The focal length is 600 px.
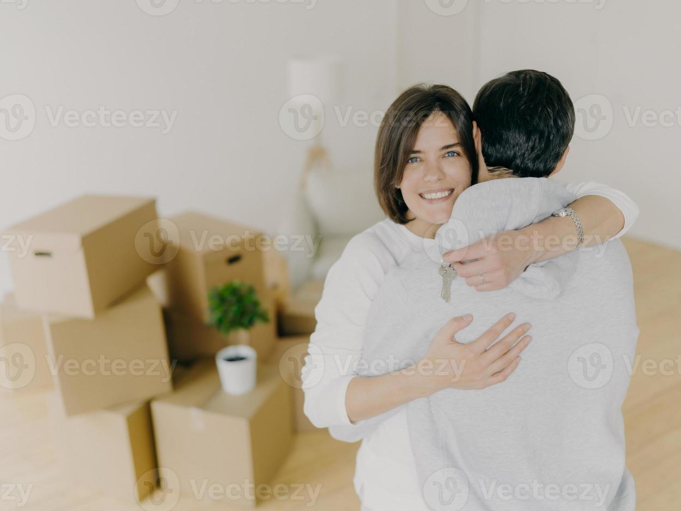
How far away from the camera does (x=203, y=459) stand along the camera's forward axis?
6.65 feet

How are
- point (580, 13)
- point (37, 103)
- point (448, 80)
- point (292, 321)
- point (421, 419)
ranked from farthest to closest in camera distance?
point (448, 80) → point (580, 13) → point (37, 103) → point (292, 321) → point (421, 419)

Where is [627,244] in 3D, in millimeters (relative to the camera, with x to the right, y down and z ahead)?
(1844, -72, 3862)

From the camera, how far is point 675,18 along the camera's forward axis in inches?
135

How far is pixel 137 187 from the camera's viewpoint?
3.75 meters

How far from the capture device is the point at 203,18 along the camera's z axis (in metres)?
3.69

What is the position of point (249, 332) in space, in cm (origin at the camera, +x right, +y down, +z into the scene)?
(-35, 29, 228)

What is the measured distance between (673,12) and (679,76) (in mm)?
358

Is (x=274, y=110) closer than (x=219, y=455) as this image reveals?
No

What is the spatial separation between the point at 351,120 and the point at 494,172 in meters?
3.73

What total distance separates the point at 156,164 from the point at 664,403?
3044 mm

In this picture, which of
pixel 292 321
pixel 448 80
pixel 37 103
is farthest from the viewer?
pixel 448 80

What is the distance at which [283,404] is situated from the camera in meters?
2.19

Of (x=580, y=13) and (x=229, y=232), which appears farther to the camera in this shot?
(x=580, y=13)

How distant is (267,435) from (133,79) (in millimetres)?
2432

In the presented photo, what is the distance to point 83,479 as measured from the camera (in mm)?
2109

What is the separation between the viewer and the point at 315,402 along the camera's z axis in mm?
1040

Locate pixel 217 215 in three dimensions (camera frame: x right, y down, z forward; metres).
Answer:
(-0.84, -0.28, 4.12)

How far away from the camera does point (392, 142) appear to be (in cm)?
106

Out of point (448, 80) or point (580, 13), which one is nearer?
point (580, 13)

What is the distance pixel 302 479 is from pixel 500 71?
150 inches

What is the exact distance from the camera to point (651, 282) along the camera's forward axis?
130 inches

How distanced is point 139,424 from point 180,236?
2.24 ft
